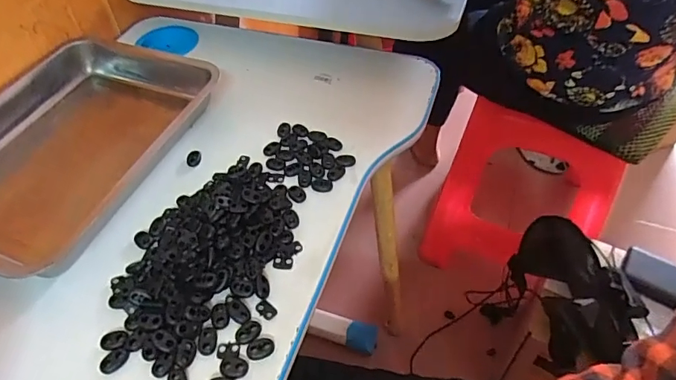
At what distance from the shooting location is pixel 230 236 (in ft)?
1.396

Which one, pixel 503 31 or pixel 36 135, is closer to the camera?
pixel 36 135

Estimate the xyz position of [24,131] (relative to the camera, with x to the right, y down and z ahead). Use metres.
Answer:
(-0.388, -0.073, 0.561)

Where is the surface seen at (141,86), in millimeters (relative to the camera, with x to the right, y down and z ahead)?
(-260, -137, 599)

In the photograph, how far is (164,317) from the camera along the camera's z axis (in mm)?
386

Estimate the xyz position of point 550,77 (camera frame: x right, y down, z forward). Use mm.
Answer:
(320, -171, 710)

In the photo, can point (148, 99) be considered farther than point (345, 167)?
Yes

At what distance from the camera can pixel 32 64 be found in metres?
0.576

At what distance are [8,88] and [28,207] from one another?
0.187 meters

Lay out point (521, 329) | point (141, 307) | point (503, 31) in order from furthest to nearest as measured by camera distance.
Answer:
point (521, 329)
point (503, 31)
point (141, 307)

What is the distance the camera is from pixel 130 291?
16.03 inches

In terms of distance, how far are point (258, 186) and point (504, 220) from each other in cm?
113.3

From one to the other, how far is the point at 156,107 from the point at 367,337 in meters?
0.689

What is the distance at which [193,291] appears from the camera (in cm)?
39.4

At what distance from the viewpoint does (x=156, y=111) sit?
58.1cm

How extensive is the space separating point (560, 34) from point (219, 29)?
505mm

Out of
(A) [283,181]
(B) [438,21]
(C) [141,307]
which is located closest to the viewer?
(C) [141,307]

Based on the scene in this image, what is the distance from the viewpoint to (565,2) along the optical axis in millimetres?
659

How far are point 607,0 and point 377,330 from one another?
0.756 meters

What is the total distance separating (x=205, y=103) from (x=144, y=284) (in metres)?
0.229

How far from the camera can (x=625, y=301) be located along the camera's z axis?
2.424 ft

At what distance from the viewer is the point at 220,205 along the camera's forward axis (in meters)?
0.449

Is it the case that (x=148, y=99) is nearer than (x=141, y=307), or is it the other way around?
(x=141, y=307)
